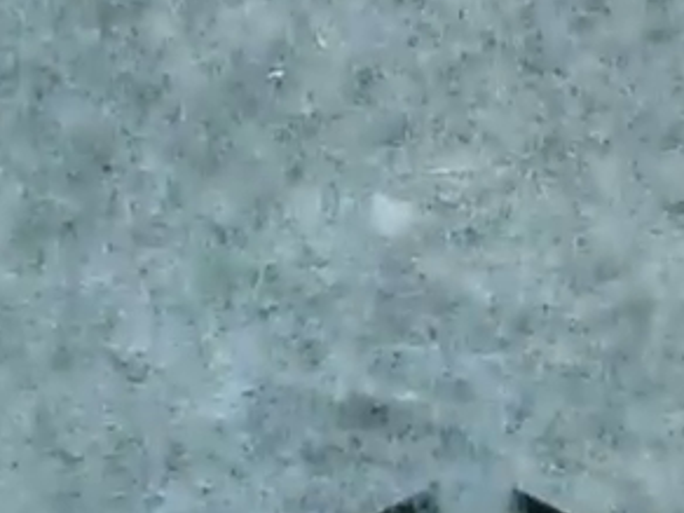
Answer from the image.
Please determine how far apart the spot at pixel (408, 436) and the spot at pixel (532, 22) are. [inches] 2.2
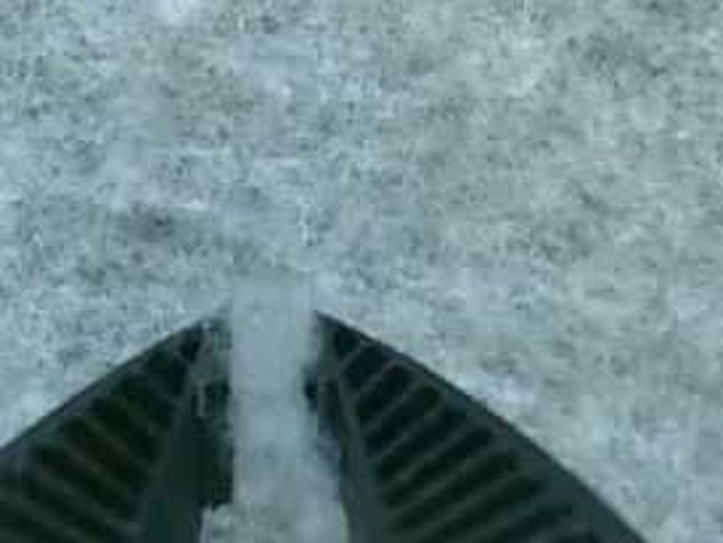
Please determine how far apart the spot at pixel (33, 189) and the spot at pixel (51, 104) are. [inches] 0.4
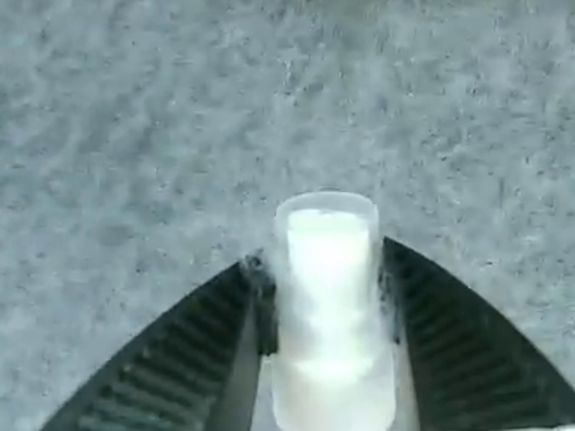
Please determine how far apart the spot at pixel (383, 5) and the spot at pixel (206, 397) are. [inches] 5.1
